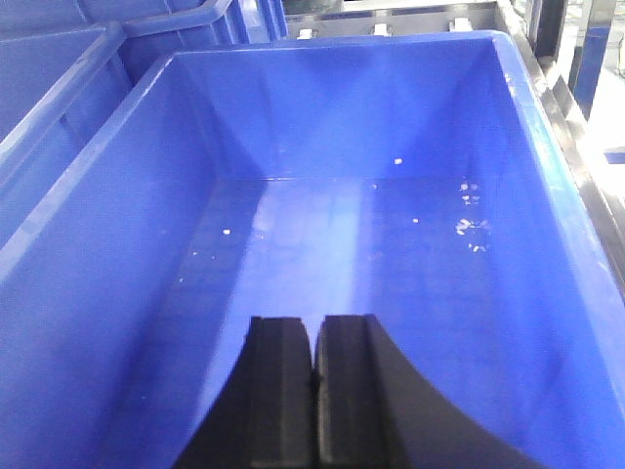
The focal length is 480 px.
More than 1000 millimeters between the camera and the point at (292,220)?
No.
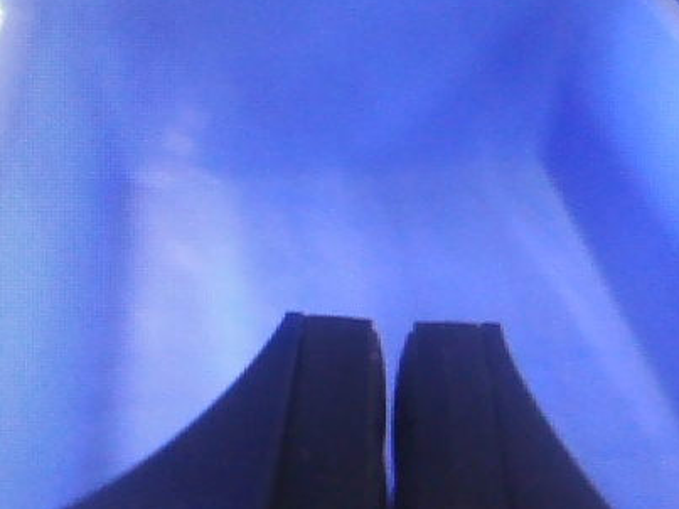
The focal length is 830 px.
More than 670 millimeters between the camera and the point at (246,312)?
No.
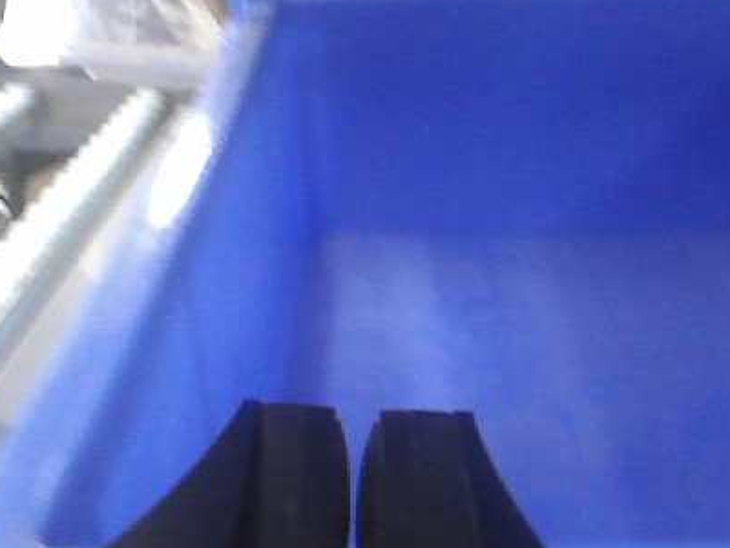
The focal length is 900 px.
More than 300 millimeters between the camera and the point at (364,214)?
Yes.
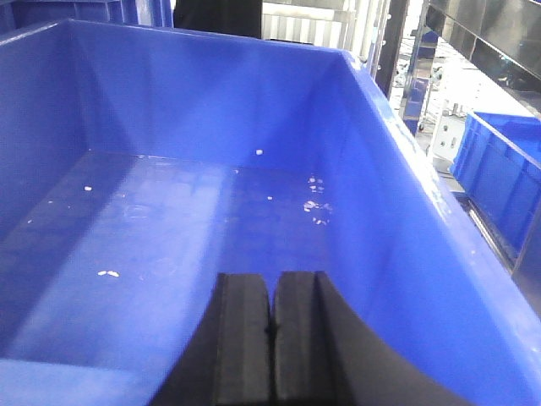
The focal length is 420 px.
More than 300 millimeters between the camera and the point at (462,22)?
Yes.
